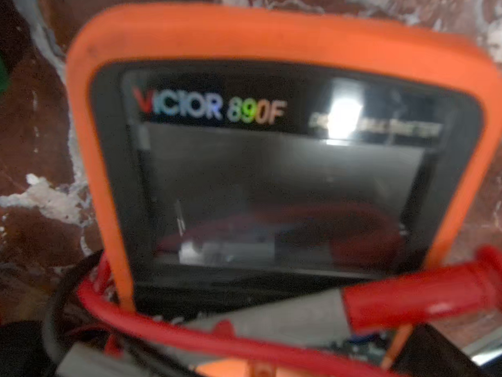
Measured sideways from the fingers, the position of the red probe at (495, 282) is 43 millimetres right.
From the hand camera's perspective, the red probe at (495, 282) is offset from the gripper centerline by 46 millimetres up.
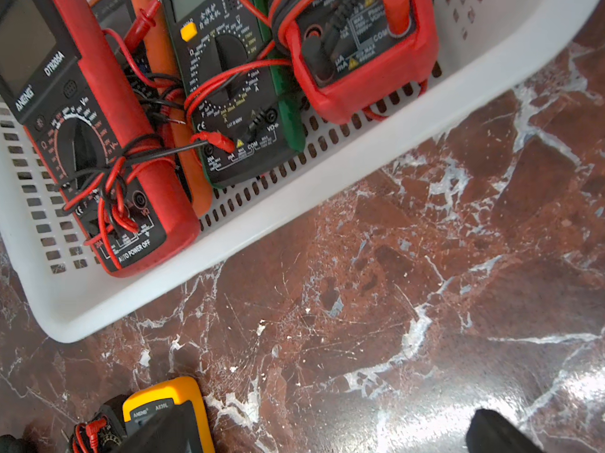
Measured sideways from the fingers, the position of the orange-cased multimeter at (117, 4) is 159 millimetres left.
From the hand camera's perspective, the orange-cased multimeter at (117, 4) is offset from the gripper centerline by 131 millimetres up.
